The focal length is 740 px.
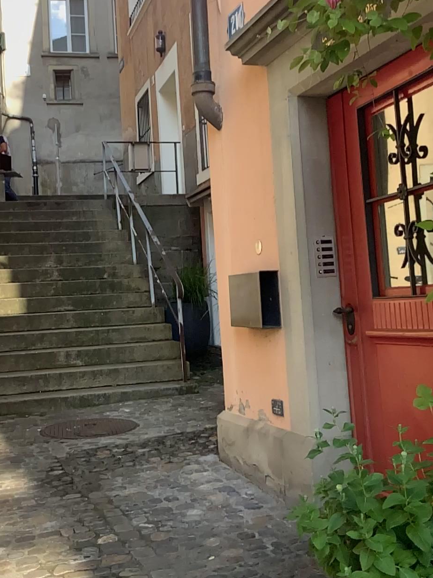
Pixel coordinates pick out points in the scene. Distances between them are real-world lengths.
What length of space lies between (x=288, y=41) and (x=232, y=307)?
1.46 m

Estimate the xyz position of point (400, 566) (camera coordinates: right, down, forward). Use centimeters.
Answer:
(44, 66, 186)

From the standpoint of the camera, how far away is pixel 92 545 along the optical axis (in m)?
3.23

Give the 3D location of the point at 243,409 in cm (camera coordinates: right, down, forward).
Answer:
(15, 67, 421)

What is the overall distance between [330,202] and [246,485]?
1.53 m

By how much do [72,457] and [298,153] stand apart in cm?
238

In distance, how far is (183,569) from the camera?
9.63 feet

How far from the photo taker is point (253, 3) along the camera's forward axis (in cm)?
362

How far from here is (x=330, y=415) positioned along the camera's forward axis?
2.28m

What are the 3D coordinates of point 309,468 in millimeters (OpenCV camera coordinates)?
(402, 774, 3309)

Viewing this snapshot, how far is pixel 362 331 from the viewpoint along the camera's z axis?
342 centimetres

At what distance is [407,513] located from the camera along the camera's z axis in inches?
72.7

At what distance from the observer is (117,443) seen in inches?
192

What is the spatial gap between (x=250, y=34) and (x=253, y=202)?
1.06m

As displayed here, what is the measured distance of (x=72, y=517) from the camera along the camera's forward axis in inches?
141

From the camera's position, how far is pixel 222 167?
13.7ft

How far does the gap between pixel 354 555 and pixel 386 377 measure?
1280 millimetres
